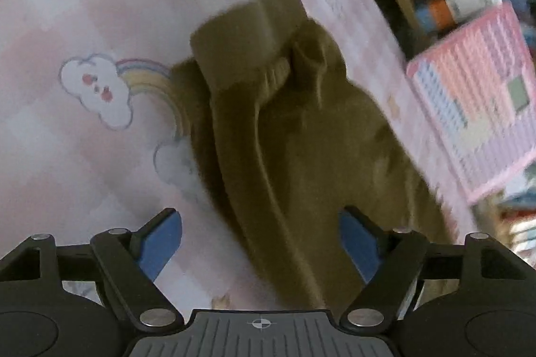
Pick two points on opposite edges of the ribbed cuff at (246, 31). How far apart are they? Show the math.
Actual size ≈ 3.1 cm
Endpoints: (229, 10), (270, 61)
Size in pixels = √((270 − 229)² + (61 − 10)²) = 65 px
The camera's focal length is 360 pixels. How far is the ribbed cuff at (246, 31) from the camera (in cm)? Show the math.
Distance = focal length × actual size / size in pixels = 360 × 3.1 / 65 = 17.2 cm
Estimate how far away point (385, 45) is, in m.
0.46
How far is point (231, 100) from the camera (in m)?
0.15
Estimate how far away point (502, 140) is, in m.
0.52
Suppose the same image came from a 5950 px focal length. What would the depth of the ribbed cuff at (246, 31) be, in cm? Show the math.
Distance = focal length × actual size / size in pixels = 5950 × 3.1 / 65 = 283.8 cm
